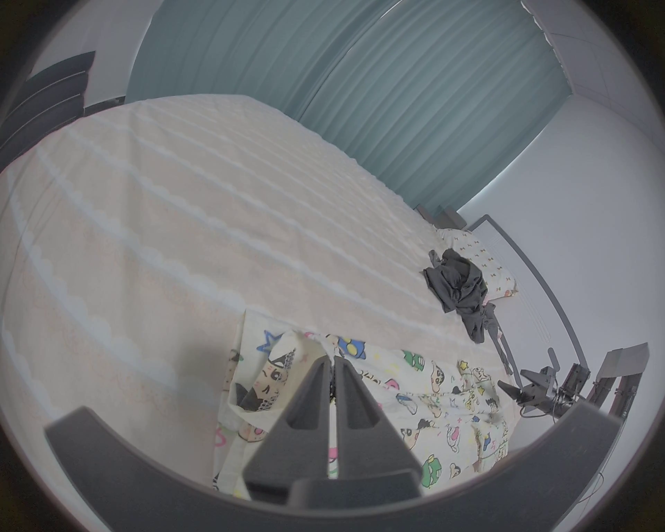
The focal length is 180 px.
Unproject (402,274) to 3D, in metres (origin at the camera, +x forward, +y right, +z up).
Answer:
(0.396, 0.165, -0.019)

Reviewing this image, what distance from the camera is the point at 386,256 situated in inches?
15.71

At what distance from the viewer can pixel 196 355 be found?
105 mm

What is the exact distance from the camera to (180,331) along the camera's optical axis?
0.106 meters

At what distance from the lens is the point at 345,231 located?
353mm

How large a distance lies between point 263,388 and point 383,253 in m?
0.354

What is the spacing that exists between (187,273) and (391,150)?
152.5cm

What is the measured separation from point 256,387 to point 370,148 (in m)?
1.512

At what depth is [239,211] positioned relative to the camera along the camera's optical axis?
0.215 m

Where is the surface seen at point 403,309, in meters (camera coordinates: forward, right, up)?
(0.312, 0.133, -0.079)

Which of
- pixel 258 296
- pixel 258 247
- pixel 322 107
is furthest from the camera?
pixel 322 107

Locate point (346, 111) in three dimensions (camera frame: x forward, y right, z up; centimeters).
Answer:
(100.5, 10.6, 107.7)

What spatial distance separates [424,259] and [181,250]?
0.636 m

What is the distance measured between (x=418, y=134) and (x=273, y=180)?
1.393 metres

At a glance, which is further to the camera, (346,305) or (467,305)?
(467,305)

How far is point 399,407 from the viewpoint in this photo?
5.58 inches

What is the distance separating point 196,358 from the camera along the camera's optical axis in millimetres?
103

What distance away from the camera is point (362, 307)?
0.250 m

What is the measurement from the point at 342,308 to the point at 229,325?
0.134 meters

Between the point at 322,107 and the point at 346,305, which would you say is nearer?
the point at 346,305

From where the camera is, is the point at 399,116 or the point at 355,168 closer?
the point at 355,168

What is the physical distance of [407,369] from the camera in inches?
8.09

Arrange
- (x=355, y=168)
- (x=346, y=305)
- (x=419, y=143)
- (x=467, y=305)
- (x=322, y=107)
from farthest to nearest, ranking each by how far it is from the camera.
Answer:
(x=419, y=143) > (x=322, y=107) > (x=355, y=168) > (x=467, y=305) > (x=346, y=305)
